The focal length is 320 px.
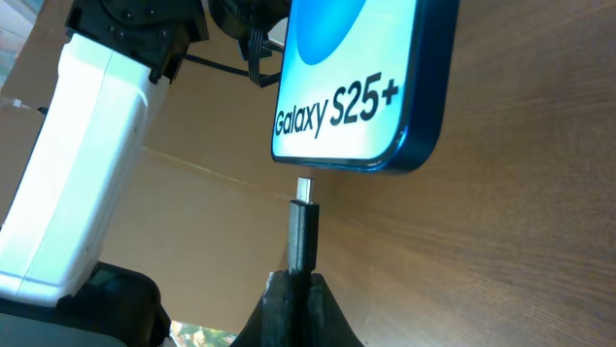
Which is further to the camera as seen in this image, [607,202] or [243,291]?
[243,291]

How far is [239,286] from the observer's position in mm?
848

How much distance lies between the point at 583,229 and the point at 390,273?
0.801ft

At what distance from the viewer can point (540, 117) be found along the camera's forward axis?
322 mm

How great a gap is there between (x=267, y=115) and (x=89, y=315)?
0.701m

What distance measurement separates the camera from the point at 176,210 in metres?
0.814

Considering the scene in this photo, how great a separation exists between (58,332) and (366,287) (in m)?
0.389

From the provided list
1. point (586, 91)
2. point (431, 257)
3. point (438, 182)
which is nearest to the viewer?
point (586, 91)

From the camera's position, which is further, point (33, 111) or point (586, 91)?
point (33, 111)

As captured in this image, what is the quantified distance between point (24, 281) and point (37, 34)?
76.2 centimetres

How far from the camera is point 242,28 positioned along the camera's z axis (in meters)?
0.222

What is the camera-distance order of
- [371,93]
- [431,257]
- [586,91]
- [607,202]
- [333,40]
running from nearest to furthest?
[371,93] < [333,40] < [607,202] < [586,91] < [431,257]

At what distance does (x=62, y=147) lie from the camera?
201mm

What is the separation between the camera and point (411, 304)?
39.4 centimetres

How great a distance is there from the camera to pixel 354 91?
66 millimetres

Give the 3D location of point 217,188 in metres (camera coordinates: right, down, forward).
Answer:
(-0.243, 0.039, 0.840)

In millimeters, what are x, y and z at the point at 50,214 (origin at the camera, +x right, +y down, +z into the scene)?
(-171, 27, 205)

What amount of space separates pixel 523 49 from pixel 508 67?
0.078ft

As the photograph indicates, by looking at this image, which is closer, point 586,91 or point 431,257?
point 586,91

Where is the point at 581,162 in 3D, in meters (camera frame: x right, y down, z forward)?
(0.236, -0.009, 0.272)

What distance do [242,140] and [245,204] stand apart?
17.5cm

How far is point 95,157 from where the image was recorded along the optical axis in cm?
20.8

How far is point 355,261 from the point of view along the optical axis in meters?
0.547
